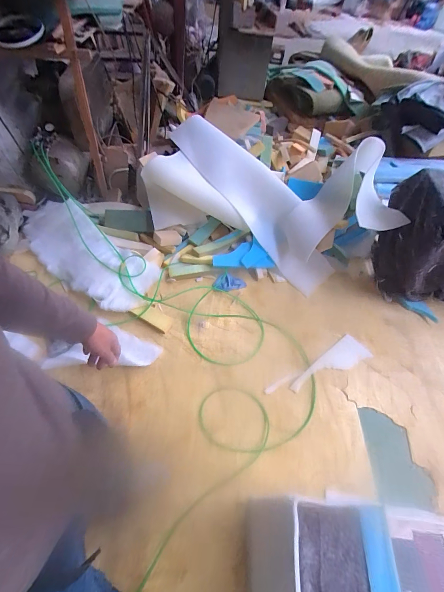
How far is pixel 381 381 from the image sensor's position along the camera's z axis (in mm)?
1457

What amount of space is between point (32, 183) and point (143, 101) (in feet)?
3.19

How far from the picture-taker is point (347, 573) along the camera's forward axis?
534 mm

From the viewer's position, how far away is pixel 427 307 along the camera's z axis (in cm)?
168.2

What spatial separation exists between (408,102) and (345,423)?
197.2 centimetres

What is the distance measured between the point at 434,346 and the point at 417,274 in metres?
0.44

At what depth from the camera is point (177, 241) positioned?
1883 millimetres

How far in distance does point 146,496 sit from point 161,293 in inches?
38.82

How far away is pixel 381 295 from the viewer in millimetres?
1750

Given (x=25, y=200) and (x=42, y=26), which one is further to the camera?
(x=25, y=200)

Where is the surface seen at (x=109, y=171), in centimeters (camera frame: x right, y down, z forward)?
(-78.5, -86.7, 201.2)

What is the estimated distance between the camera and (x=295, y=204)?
6.044 ft

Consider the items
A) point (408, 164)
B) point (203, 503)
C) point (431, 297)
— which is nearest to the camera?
point (203, 503)

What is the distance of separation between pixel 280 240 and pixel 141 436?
1.35 meters

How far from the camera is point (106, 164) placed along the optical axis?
6.395ft

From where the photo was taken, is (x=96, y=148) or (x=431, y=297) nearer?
(x=431, y=297)

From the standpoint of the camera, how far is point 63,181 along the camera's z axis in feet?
6.19

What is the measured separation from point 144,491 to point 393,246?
175.7 centimetres

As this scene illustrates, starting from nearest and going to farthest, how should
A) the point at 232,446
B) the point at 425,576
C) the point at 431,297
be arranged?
the point at 425,576 → the point at 232,446 → the point at 431,297

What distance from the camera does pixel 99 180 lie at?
6.904ft

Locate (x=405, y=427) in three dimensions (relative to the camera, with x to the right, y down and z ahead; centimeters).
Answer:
(85.7, 61.4, 135.1)

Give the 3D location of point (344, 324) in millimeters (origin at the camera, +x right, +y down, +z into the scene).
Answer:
(706, 165, 1658)

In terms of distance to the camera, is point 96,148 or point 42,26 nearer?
point 42,26
